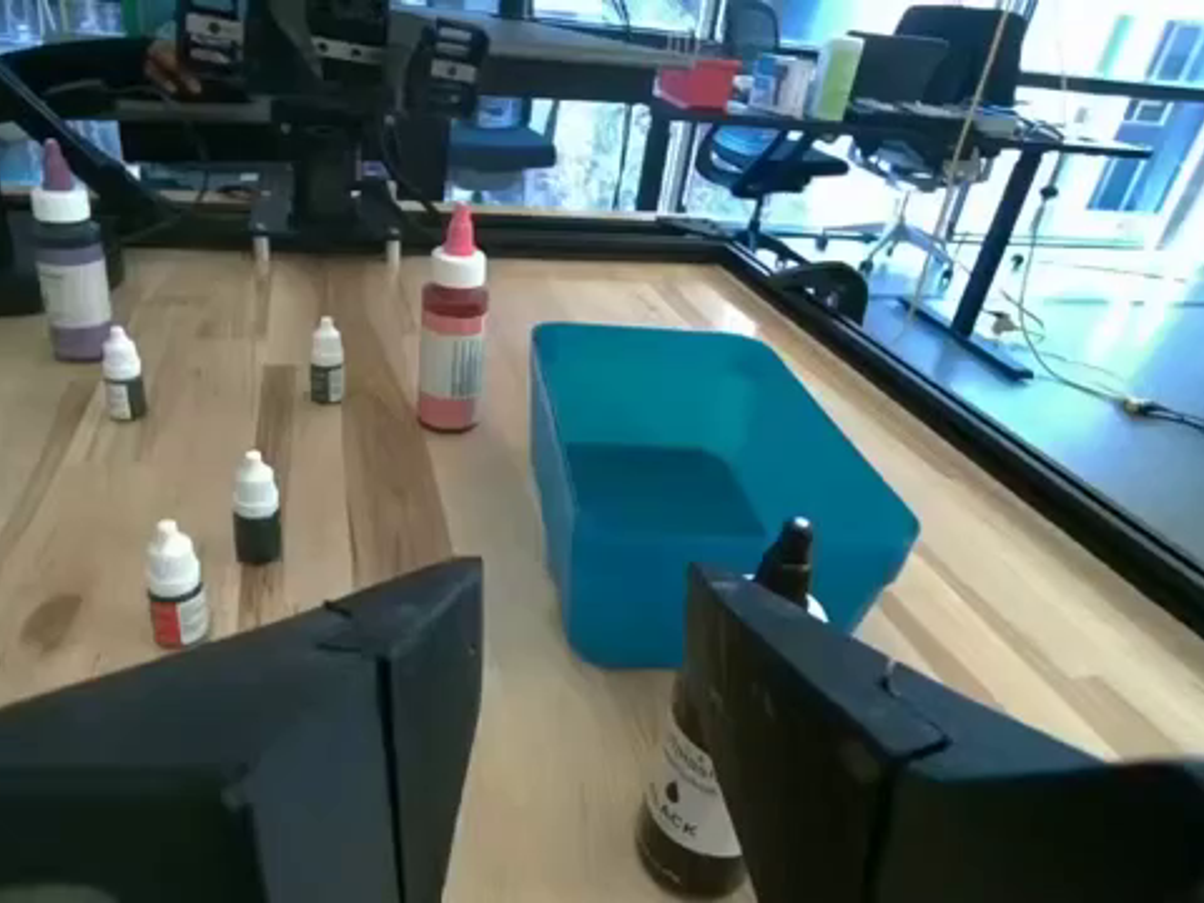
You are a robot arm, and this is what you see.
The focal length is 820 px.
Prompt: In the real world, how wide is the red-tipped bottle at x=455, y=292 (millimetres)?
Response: About 32 millimetres.

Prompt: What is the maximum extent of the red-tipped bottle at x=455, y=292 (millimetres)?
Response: About 115 millimetres.

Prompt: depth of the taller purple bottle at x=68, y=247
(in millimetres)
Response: About 442 millimetres.

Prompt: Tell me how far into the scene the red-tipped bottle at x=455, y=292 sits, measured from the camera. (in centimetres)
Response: About 40.6 centimetres.

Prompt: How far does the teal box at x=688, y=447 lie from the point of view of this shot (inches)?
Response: About 18.2 inches.

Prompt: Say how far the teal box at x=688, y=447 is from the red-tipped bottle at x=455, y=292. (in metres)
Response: About 0.159 metres.

